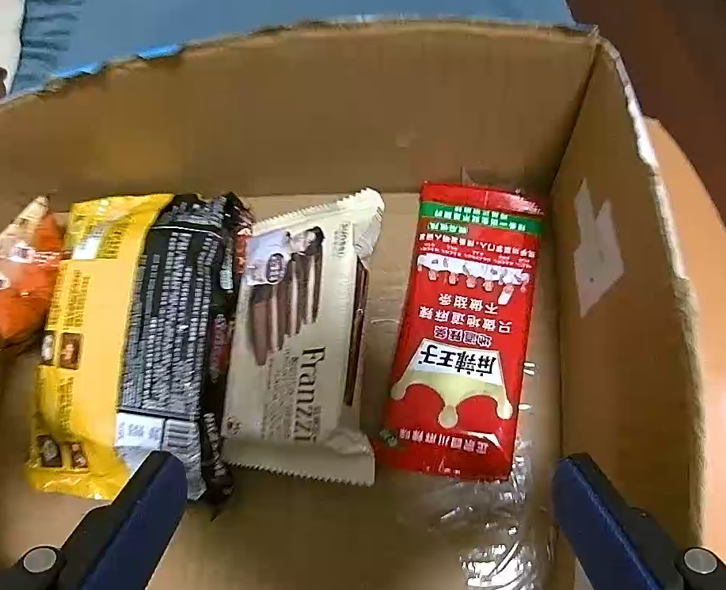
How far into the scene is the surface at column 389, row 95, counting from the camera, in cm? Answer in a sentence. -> The z-distance from the camera to the surface at column 389, row 95 is 18.1 centimetres.
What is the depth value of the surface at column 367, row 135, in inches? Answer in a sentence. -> The surface at column 367, row 135 sits 8.1 inches from the camera.
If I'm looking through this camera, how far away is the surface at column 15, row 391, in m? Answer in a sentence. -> The distance from the camera to the surface at column 15, row 391 is 0.236 metres.
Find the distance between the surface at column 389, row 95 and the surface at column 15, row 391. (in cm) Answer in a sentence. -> Measured point to point, the surface at column 389, row 95 and the surface at column 15, row 391 are 26.2 centimetres apart.
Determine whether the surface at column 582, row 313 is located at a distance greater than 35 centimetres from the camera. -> no
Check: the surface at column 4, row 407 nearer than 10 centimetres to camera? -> no
